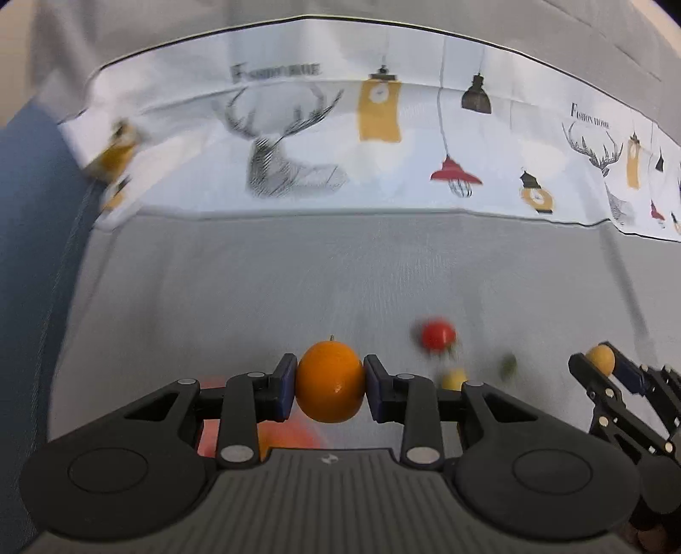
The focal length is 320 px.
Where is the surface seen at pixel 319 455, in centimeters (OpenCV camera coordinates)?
(-0.3, 3.6, 6.1)

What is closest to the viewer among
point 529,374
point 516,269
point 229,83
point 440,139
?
point 529,374

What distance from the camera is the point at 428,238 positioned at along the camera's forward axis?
339mm

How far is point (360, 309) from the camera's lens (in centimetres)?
29.5

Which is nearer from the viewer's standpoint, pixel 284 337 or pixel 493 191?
pixel 284 337

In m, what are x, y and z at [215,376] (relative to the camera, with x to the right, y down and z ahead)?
(-0.101, 0.078, 0.252)

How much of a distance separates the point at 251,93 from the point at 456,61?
305 millimetres

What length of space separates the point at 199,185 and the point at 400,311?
277mm

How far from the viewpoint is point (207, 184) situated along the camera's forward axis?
0.35 m

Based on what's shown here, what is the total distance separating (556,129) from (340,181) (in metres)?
0.43

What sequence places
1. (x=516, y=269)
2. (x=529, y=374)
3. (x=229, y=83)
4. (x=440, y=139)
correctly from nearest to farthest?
(x=529, y=374), (x=516, y=269), (x=229, y=83), (x=440, y=139)

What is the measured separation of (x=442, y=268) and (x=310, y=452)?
0.956ft

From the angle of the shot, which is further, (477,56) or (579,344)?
(477,56)

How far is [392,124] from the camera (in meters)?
0.41

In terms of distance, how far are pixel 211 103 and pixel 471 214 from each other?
38.2cm

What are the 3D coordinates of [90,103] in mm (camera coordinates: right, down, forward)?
(-303, -228, 259)

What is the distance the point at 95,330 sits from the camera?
0.794 feet

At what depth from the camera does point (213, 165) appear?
0.37 metres

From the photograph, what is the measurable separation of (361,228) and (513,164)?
293 mm

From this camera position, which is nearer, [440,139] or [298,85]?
[298,85]

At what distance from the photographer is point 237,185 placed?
0.36m

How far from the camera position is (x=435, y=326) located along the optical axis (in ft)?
0.89

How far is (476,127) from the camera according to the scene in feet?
1.37
